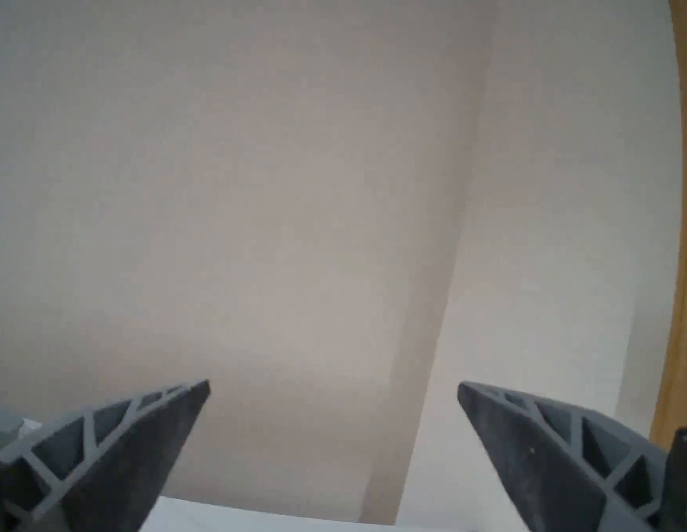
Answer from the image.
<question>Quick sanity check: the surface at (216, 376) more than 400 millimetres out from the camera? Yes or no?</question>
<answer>yes</answer>
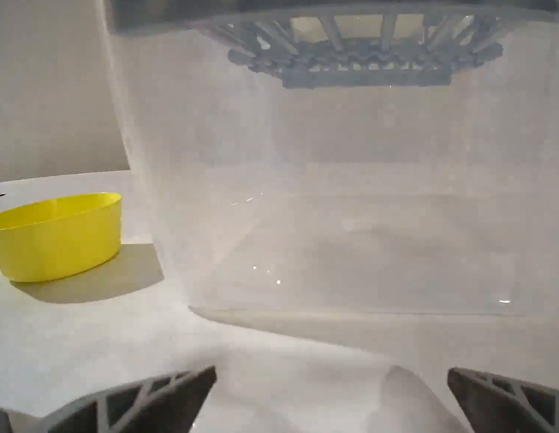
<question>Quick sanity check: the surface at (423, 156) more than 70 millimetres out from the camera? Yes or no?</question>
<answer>yes</answer>
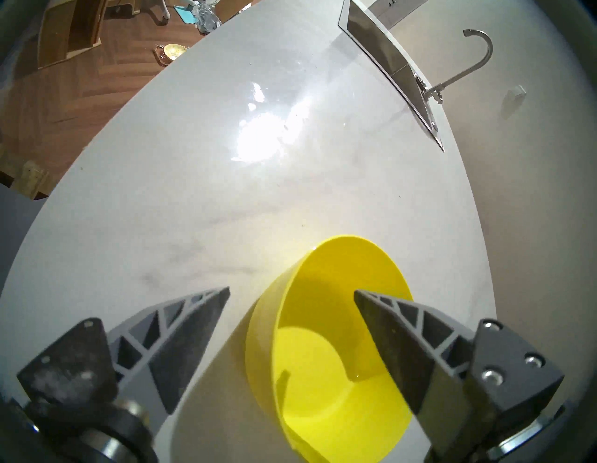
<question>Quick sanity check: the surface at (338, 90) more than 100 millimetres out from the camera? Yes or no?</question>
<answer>yes</answer>
